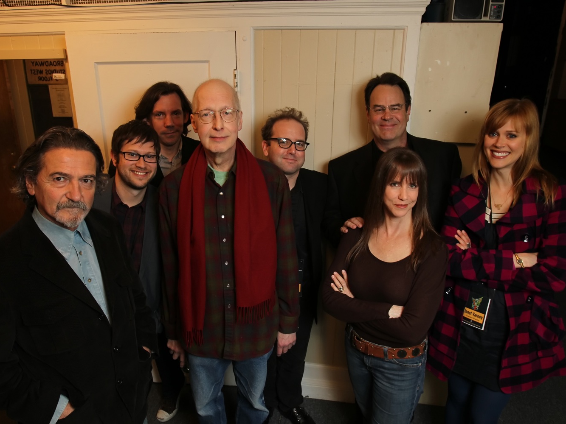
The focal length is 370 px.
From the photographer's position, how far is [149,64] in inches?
82.9

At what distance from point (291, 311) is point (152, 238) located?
0.71 metres

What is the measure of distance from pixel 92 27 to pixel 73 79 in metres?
0.31

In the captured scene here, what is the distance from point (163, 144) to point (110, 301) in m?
1.00

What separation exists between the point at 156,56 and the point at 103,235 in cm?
122

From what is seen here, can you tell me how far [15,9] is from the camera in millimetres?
2079

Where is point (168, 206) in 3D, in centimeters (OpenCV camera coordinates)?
(-48, -2, 155)

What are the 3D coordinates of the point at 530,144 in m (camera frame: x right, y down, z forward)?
(1.00, -0.27, 1.55)

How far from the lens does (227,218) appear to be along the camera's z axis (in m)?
1.51

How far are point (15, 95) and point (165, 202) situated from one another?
185 centimetres

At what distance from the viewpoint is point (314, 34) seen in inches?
78.7

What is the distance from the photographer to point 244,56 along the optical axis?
6.68ft

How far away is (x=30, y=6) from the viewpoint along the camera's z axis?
2066mm

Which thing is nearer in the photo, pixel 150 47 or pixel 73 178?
pixel 73 178

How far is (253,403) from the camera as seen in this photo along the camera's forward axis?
1744mm

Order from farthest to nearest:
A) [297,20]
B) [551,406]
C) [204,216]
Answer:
[551,406], [297,20], [204,216]

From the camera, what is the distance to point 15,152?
2653 mm

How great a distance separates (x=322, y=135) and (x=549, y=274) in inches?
49.5

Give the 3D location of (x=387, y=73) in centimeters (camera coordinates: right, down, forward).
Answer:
(52, -70, 190)

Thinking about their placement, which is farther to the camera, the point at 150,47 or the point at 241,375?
the point at 150,47

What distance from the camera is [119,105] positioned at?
2179mm

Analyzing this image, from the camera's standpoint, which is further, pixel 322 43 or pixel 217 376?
pixel 322 43

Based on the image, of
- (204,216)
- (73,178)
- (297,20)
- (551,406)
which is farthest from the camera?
(551,406)
